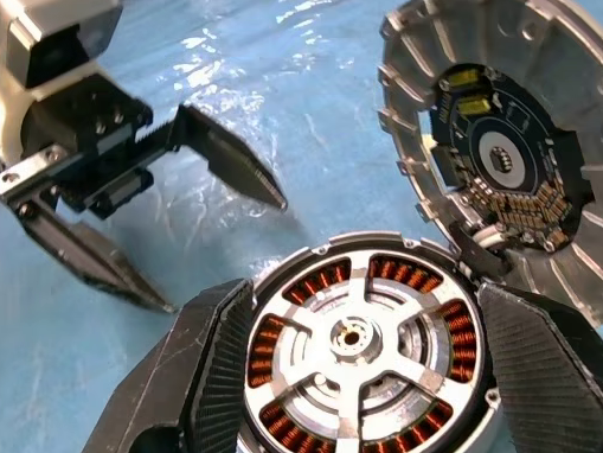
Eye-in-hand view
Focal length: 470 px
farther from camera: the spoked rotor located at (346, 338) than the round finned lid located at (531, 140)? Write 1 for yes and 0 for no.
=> 1
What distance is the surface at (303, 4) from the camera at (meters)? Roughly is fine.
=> It's about 0.45 m away.
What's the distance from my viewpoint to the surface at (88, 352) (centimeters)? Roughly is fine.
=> It's roughly 22 cm from the lens.
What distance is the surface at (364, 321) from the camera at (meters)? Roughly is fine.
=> Around 0.15 m.
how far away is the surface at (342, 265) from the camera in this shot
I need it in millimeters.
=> 171 mm or so.
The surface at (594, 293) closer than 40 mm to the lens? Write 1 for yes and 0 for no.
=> 0
